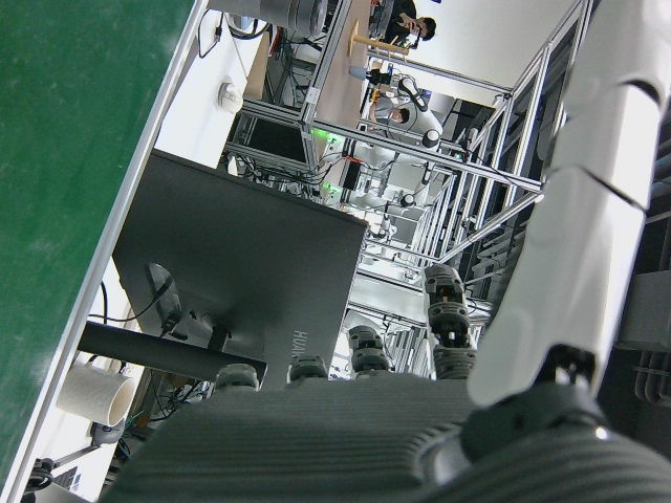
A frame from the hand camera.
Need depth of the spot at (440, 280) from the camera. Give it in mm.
215

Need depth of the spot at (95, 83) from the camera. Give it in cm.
22

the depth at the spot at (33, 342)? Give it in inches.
9

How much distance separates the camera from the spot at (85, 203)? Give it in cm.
24

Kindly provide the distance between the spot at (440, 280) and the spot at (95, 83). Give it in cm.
18

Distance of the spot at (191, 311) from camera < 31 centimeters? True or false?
False.

